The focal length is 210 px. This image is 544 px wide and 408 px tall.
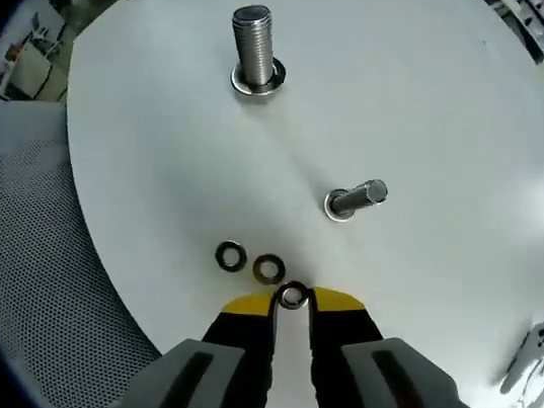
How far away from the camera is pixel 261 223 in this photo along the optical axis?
0.132 meters

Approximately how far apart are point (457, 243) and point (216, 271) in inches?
7.28

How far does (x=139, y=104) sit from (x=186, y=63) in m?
0.055

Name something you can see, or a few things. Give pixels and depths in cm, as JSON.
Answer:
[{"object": "slimmer small bolt", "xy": [355, 199], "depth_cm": 9.3}, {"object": "thick large bolt", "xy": [255, 52], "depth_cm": 9.4}, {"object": "white table", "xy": [430, 136], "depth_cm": 13.3}]

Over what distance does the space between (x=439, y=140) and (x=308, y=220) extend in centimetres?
13.1

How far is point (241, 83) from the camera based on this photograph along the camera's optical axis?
0.125 metres

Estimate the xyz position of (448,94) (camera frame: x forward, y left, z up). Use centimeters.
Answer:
(13.6, -17.2, 10.7)

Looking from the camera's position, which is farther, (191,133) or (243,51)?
(191,133)

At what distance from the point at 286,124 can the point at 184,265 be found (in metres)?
0.117

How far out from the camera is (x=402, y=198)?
0.129 m

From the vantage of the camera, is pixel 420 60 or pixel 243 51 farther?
pixel 420 60

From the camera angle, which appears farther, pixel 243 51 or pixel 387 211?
pixel 387 211

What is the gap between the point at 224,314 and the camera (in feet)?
0.269

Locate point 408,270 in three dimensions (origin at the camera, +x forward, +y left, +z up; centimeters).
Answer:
(12.4, -9.5, -4.8)

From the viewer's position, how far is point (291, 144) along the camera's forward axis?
0.136 m

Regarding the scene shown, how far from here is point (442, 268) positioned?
122 millimetres

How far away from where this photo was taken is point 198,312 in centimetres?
12.7

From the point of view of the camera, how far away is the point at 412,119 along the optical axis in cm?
13.4
